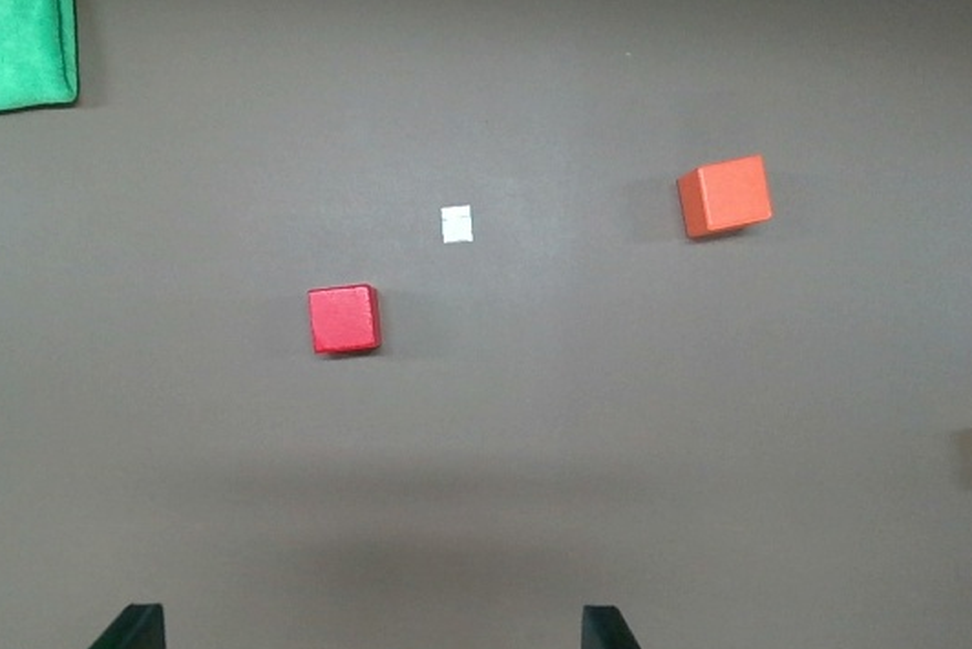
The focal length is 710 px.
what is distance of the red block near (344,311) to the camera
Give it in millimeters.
550 mm or so.
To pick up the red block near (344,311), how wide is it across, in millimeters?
Around 54 mm across.
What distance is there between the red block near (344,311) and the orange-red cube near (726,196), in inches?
Approximately 11.9 in.
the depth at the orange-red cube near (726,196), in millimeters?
I'd say 531 mm.
